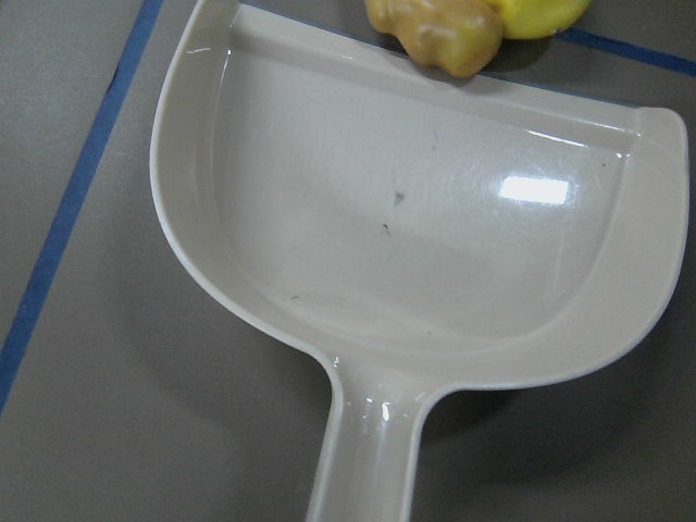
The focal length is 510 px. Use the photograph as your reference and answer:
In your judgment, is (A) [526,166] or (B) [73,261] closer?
(B) [73,261]

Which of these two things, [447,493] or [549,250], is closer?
[447,493]

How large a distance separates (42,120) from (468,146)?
0.208m

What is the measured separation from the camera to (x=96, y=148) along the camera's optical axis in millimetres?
243

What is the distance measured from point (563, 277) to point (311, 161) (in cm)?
13.3

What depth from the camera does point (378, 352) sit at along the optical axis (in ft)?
0.692

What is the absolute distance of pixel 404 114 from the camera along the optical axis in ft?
0.835

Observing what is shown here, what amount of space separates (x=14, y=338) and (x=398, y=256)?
6.84 inches

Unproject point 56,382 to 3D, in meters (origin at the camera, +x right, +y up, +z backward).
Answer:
(-0.126, -0.051, -0.217)

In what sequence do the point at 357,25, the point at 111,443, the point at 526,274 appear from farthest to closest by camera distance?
the point at 357,25, the point at 526,274, the point at 111,443

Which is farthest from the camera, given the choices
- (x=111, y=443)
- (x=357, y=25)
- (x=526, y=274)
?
(x=357, y=25)

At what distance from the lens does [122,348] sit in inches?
8.73

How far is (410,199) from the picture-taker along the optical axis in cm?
24.4

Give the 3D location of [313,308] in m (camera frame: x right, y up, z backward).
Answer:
(-0.016, -0.020, -0.228)

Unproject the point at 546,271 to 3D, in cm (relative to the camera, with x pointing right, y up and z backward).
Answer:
(9.4, -0.4, -24.1)

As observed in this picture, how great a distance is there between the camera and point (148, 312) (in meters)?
0.226

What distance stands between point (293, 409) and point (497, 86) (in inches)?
7.43

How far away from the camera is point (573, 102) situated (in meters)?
0.261

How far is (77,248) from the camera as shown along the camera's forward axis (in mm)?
231

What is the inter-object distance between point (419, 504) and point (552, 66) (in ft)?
0.750

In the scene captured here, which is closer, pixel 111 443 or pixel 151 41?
pixel 111 443

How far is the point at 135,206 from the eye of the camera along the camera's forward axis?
9.33 inches

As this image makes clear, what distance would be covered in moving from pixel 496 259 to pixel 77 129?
0.691ft
